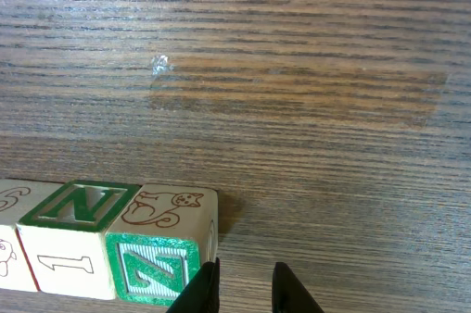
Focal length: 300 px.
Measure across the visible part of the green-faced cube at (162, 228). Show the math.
True size ~ 4.0 cm
Edges: (156, 304), (166, 186)
Apparent size = sqrt((166 - 156)**2 + (304 - 186)**2) = 118 px
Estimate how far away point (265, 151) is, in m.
0.10
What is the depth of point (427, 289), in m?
0.12
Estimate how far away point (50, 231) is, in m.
0.09
